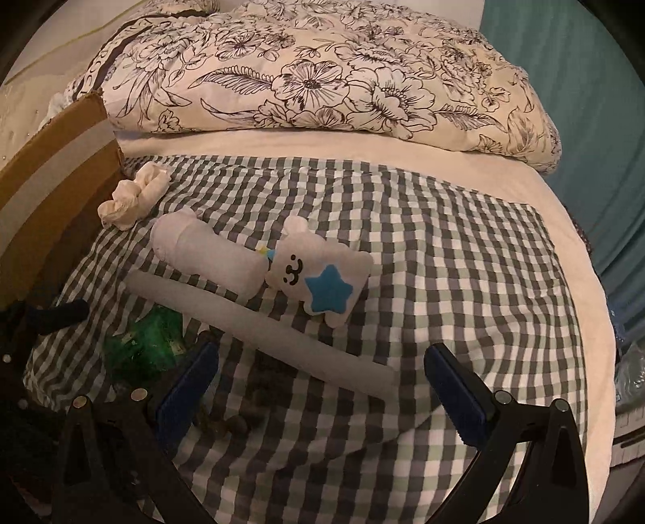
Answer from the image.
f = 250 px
Taking depth into account, pixel (333, 295) and pixel (331, 71) are 309 millimetres apart.
The image puts pixel (166, 236) at a depth of 155 millimetres.
How much farther pixel (331, 71) is than pixel (446, 221) from the camera: 55 millimetres.
distance from pixel (188, 463) to pixel (446, 221) is roughly 270 millimetres
The estimated depth of pixel (389, 376) from the camera is 139 millimetres.
Seen from the camera, pixel (188, 463) lies at a depth of 97 millimetres.
